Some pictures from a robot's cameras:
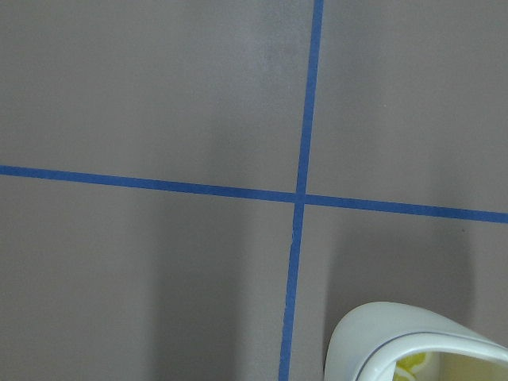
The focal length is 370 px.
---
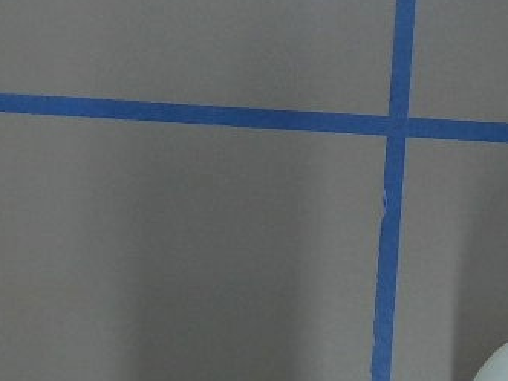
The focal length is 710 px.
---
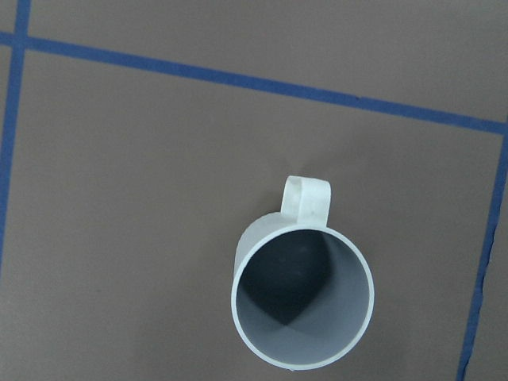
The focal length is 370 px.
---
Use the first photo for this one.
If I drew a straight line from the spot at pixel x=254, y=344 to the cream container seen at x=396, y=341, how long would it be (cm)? 17.2
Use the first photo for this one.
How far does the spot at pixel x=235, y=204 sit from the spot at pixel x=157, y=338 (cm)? 15.8
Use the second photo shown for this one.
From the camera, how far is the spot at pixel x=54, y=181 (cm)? 38.5
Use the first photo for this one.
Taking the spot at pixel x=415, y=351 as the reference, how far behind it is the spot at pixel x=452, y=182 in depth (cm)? 14.4
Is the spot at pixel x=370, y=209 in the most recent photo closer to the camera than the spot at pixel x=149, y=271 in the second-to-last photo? Yes.
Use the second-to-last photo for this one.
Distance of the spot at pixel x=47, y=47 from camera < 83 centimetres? Yes.
